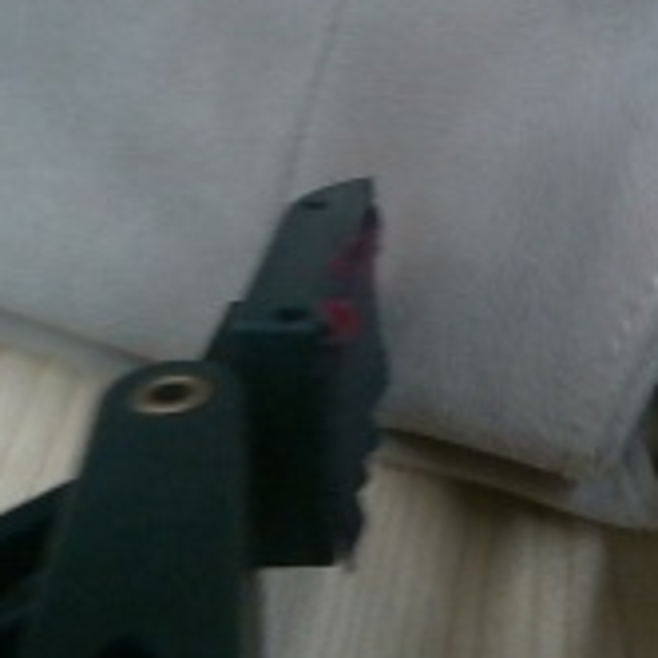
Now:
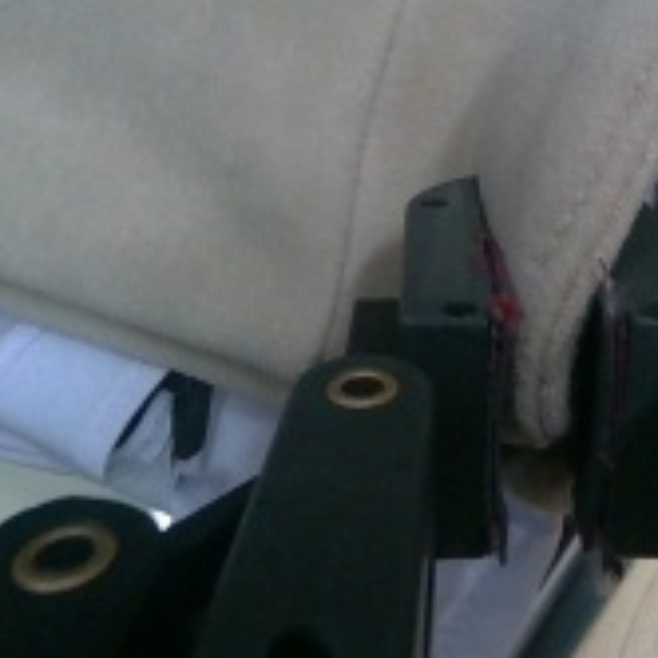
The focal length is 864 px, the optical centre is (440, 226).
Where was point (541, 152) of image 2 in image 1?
moved
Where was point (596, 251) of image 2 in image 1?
moved
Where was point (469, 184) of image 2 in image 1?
moved
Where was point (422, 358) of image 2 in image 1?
on the gripper
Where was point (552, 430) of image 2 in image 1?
on the gripper
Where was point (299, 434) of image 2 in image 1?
on the gripper
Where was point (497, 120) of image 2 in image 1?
moved
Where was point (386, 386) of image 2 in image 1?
on the gripper
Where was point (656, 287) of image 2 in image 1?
on the gripper
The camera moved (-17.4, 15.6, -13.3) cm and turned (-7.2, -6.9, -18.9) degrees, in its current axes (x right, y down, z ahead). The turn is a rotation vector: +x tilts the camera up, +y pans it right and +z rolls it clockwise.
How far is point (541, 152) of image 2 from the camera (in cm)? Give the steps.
Match in image 1: it moved, so can't triangulate
Estimated depth: about 9.4 cm
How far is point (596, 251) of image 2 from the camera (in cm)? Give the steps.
Match in image 1: it moved, so can't triangulate
Estimated depth: about 8.8 cm
